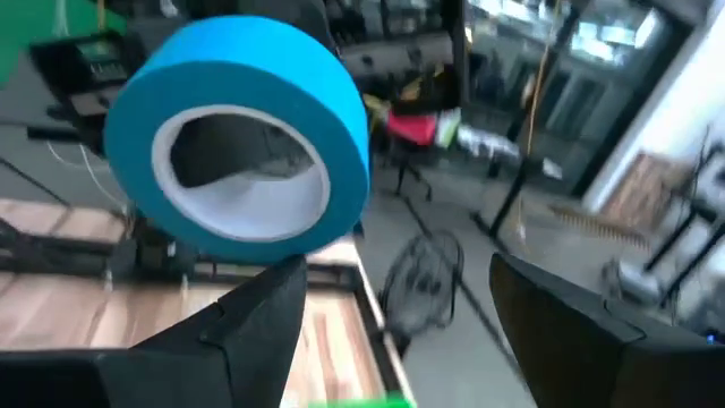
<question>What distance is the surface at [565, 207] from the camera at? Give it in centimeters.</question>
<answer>442.2 centimeters</answer>
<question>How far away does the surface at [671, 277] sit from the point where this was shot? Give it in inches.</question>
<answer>114.8 inches</answer>
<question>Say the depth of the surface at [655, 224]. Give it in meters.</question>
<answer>4.074 meters</answer>
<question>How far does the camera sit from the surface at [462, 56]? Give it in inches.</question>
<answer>6.1 inches</answer>
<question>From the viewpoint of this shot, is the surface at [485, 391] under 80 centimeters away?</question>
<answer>No</answer>
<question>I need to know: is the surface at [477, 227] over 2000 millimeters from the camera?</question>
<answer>Yes</answer>
